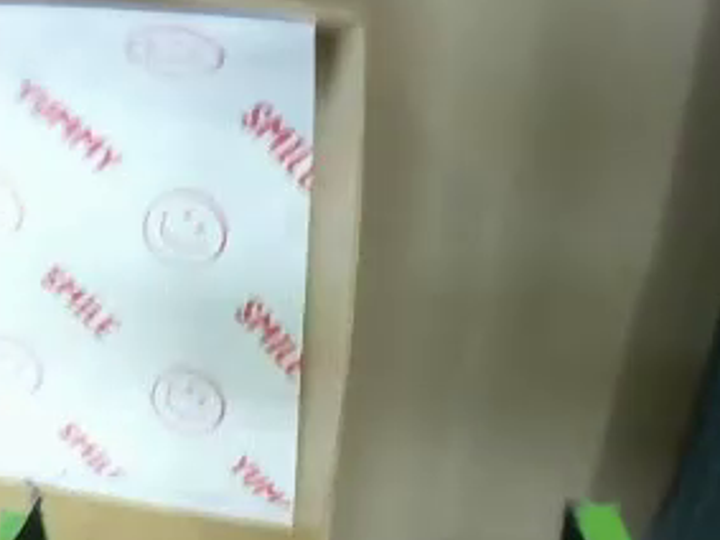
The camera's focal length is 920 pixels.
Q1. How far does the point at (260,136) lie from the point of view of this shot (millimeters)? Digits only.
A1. 173

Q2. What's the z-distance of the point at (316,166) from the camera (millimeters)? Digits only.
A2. 176

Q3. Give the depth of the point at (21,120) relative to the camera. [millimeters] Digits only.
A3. 170

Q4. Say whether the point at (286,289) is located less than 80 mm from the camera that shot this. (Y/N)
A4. N

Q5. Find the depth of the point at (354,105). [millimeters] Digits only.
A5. 170

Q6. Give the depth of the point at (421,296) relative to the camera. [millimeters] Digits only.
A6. 190

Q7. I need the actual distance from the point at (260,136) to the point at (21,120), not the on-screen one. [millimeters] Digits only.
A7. 47

